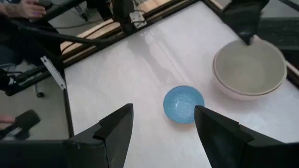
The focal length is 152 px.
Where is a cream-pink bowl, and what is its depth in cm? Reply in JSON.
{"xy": [233, 91], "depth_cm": 41.4}
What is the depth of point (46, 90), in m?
1.76
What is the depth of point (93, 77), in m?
0.68
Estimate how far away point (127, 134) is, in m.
0.09
